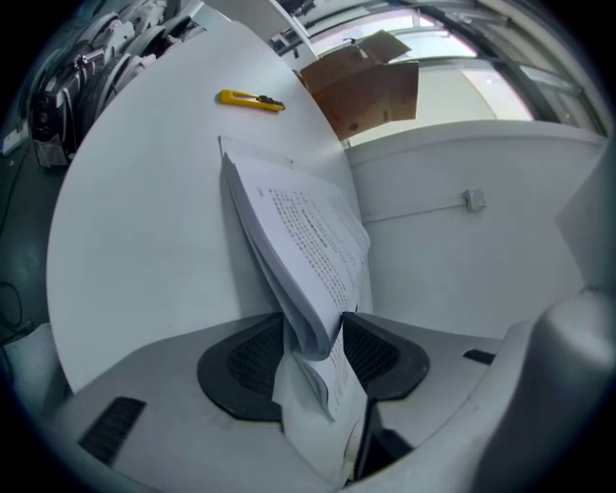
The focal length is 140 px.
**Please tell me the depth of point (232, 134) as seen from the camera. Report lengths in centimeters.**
approx. 8.8 cm

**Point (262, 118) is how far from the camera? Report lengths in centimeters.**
approx. 12.0 cm

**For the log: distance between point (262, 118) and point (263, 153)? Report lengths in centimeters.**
approx. 4.9 cm

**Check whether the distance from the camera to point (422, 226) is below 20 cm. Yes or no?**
no

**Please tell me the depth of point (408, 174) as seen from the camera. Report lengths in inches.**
approx. 20.0 in

